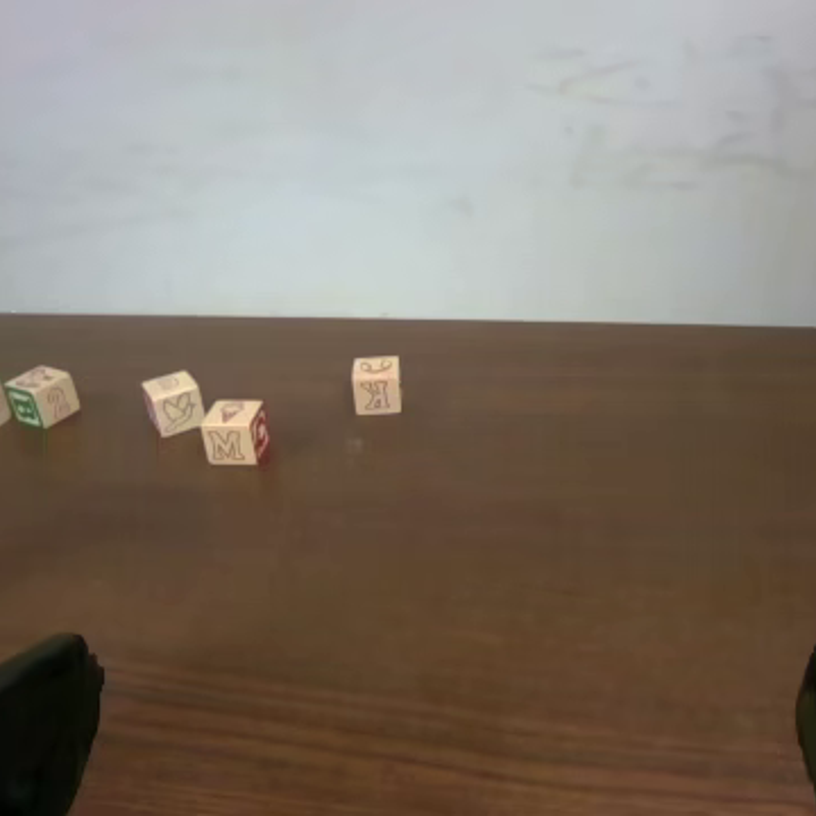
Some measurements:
Operator: The distance from the gripper fingertips to the pale block at [171, 393] is what?
1. 0.421 m 2. 0.272 m
Robot: 1.
